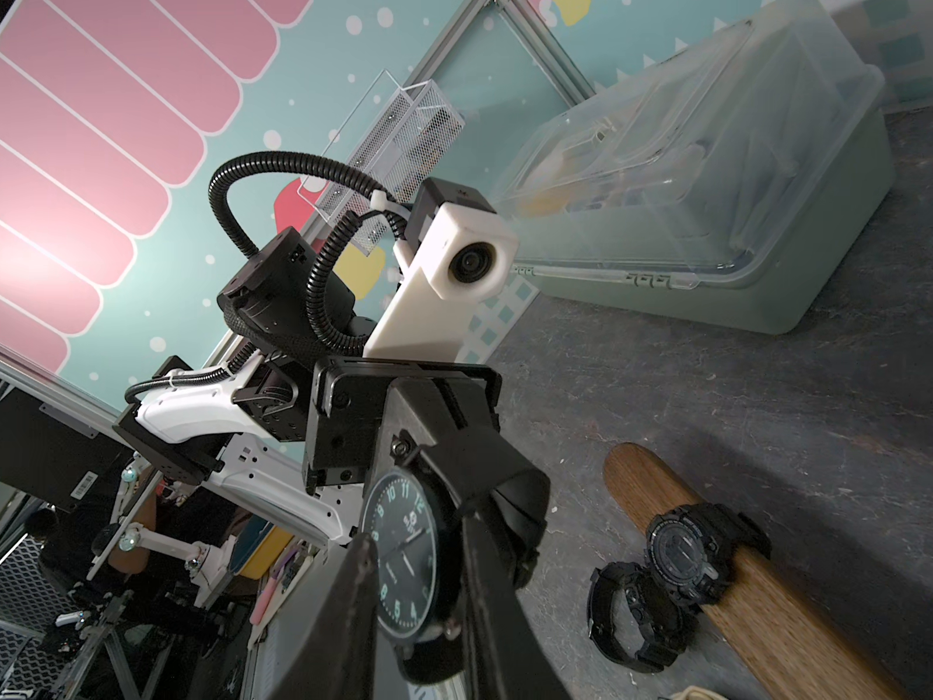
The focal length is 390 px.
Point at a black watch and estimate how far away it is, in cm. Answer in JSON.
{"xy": [695, 535], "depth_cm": 25.9}
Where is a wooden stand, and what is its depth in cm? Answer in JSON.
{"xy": [807, 664], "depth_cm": 20.8}
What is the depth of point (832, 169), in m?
0.332
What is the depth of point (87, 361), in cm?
71.3
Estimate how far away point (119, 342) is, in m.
0.716
